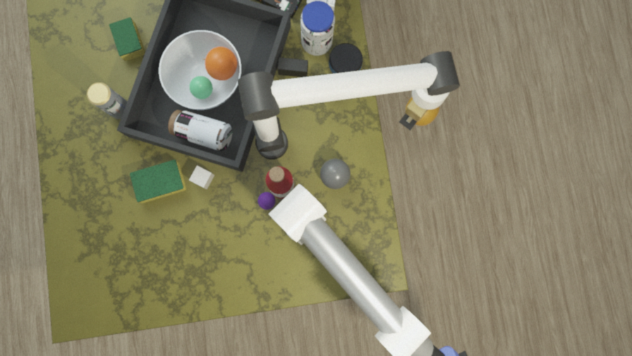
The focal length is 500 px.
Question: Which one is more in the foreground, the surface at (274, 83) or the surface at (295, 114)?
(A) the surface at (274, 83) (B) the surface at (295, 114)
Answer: A

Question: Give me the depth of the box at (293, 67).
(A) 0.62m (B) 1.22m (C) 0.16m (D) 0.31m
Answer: B

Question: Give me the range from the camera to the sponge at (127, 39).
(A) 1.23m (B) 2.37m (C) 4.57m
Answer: A

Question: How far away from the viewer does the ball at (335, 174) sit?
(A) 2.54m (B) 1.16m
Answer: B

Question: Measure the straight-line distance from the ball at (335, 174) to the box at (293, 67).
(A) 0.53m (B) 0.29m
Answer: B

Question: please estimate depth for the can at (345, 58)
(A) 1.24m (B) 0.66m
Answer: A

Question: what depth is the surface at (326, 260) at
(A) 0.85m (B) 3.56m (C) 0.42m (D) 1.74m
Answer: A

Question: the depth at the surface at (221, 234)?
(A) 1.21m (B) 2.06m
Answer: A

